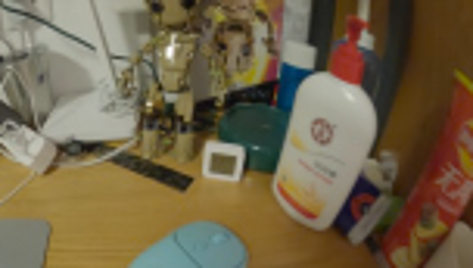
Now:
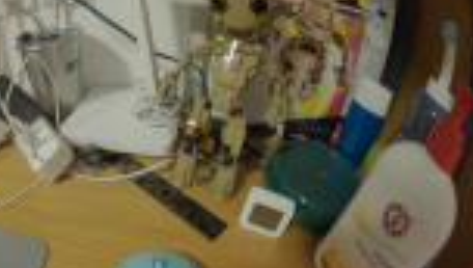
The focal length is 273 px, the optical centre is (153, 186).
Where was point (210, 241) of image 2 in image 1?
[181, 193]
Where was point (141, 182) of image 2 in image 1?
[116, 160]
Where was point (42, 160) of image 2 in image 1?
[31, 156]
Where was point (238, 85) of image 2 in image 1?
[181, 67]
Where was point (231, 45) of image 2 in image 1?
[171, 37]
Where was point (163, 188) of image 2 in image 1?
[135, 161]
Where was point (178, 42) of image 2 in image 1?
[128, 43]
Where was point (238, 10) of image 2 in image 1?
[172, 9]
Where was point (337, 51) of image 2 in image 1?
[262, 25]
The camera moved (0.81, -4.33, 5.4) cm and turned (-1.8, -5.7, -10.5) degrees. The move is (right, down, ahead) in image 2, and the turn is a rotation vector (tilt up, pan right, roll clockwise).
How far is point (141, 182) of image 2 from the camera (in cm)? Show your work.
Match in image 1: (116, 160)
Lens distortion: small
Without the rotation = (116, 160) rotated by (1.8, 5.7, 10.5) degrees = (149, 148)
Disparity in y = 148 - 182 = -34 px
Pixels from centre = 148 - 186 = -38 px
Depth = (focal length · move down - pixels from centre · move ahead) / disparity = (273 · (-4.33) - (-38) · 5.4) / (-34) = (-1182.09 - (-205.2)) / (-34) = -976.89 / (-34) = 28.7 cm
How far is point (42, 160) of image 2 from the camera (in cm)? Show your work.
Match in image 1: (31, 156)
Lens distortion: too large to triangulate
Depth by eye ≈ 26.1 cm
